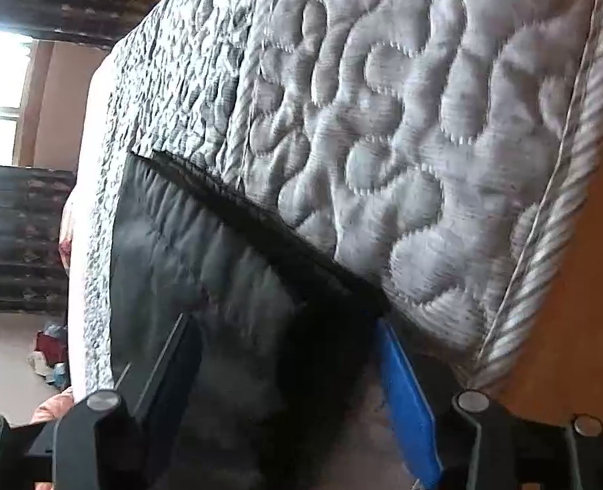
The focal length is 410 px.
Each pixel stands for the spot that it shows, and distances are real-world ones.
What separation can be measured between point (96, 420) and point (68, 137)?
11.275 feet

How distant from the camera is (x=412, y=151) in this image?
11.7 centimetres

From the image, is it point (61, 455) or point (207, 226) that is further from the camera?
point (207, 226)

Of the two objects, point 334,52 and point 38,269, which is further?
point 38,269

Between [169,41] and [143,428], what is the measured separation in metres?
0.327

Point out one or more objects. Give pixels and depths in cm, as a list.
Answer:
- mat (418,87): 11.3 cm
- pants (218,294): 17.0 cm

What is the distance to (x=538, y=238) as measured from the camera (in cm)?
8.9

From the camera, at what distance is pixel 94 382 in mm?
669

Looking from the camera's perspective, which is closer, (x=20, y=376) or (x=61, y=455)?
(x=61, y=455)

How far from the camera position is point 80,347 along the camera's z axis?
1.058 meters

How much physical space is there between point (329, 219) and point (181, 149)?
15.5 centimetres

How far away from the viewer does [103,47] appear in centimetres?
272.2

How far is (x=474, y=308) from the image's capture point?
0.102 m

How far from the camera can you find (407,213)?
119 mm

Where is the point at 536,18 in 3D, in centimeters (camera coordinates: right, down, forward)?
(6.2, -5.8, 8.2)

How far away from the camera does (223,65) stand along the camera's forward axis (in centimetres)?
21.3

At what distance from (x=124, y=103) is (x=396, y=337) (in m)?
0.503

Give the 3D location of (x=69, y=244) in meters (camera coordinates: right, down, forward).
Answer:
(-1.170, 0.009, 1.839)
